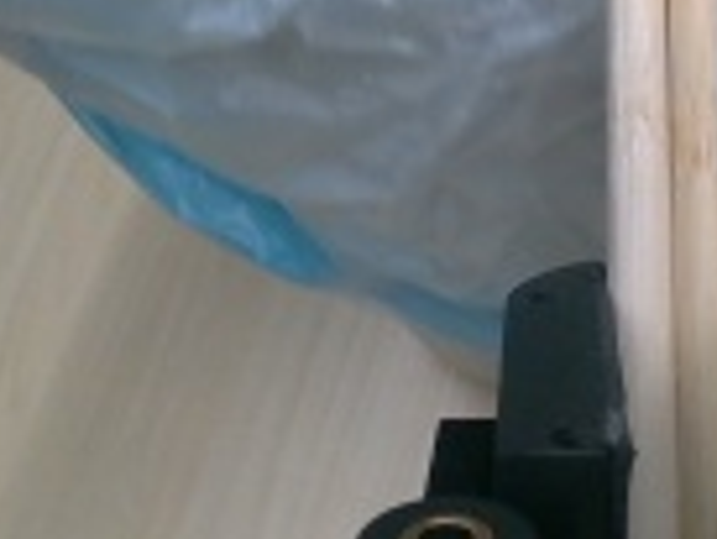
Input: The point at (567, 86) or the chopsticks located at (667, 49): which one is nearer the camera?
Output: The chopsticks located at (667, 49).
Input: Need depth of the point at (525, 133) from the camera.
Output: 189 mm.
Input: Looking at this photo, what's the depth of the point at (274, 473)?
Output: 414 mm.
Input: What's the camera's distance to the point at (128, 316)?
Output: 473 mm.
